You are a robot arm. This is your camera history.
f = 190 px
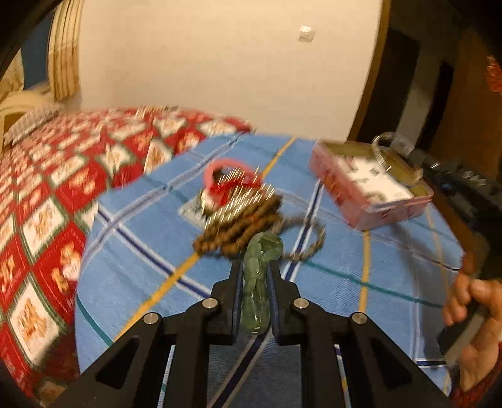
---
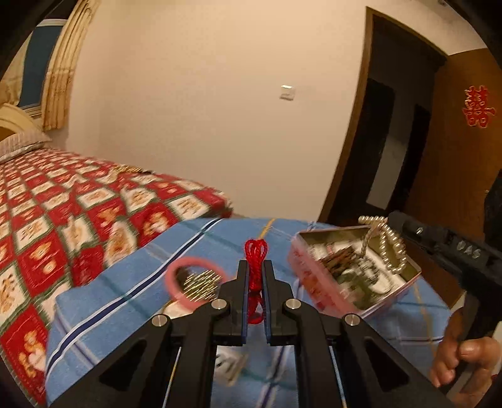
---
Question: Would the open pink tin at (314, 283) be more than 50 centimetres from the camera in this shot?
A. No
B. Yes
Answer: A

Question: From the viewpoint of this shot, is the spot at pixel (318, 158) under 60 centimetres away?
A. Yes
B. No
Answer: B

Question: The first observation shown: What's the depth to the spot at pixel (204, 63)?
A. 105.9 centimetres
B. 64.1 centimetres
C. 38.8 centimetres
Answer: A

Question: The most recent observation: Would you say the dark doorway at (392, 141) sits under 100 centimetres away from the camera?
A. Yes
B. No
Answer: B

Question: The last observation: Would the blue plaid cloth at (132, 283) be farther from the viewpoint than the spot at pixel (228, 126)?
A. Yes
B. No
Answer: B

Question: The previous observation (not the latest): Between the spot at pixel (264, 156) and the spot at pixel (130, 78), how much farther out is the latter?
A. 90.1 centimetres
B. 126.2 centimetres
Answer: A

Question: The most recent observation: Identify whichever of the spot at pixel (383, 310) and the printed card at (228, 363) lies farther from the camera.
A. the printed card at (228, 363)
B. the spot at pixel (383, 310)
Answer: B

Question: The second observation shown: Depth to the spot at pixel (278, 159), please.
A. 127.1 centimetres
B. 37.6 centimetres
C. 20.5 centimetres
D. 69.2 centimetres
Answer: A

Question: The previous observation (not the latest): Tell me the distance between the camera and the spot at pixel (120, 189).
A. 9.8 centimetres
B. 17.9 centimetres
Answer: B

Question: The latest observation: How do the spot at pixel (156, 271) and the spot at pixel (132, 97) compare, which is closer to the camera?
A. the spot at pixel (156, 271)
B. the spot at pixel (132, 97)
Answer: A

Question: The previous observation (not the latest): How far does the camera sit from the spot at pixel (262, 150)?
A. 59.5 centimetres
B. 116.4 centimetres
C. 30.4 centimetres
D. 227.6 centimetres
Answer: C

